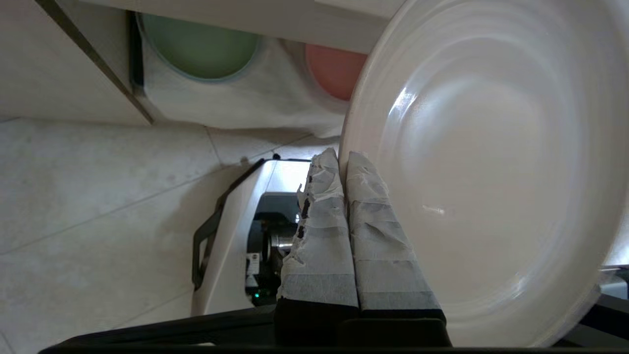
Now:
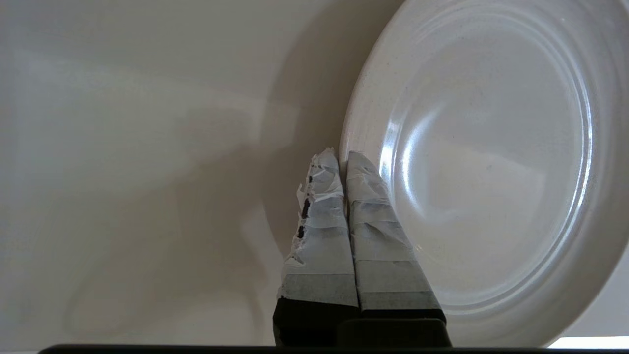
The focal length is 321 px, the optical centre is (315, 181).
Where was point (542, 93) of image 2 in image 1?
out of view
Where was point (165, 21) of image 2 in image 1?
out of view
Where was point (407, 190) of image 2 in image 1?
out of view
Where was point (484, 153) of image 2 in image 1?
out of view
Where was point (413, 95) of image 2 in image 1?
out of view
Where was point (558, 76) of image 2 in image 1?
out of view
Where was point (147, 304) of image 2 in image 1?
out of view
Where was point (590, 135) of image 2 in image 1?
out of view
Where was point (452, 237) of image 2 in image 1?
out of view
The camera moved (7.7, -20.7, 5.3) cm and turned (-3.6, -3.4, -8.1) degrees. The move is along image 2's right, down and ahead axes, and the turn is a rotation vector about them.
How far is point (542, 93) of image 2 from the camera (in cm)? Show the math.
Match in image 1: out of view, so can't triangulate
Depth: about 19.2 cm
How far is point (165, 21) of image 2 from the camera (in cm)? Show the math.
Match in image 1: out of view, so can't triangulate
Depth: about 11.9 cm
